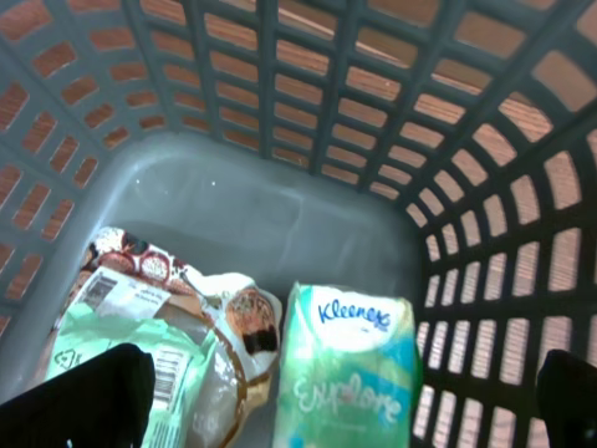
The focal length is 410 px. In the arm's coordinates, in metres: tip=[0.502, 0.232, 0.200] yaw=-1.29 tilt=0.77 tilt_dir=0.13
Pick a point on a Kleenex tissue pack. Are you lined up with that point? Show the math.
Kleenex tissue pack: at (351, 378)
Where the gripper would land, going straight down: (313, 361)
Gap right in the picture ≈ 0.015 m
Gap up in the picture ≈ -0.006 m
Picture right, in the arm's axes = (cos(yaw), sin(yaw)) = (cos(-1.29), sin(-1.29)) = (0.277, -0.961)
Picture up, in the arm's axes = (-sin(yaw), cos(yaw)) = (0.961, 0.277)
Move = gap right × picture right + gap up × picture up = 0.015 × (0.277, -0.961) + (-0.006) × (0.961, 0.277) = (-0.002, -0.016) m
New position = tip + move = (0.502, 0.232) + (-0.002, -0.016) = (0.500, 0.216) m
Distance to move = √((-0.002)² + (-0.016)²) = 0.016 m
Lined up (within 0.02 m)? 0.016 < 0.02, so yes
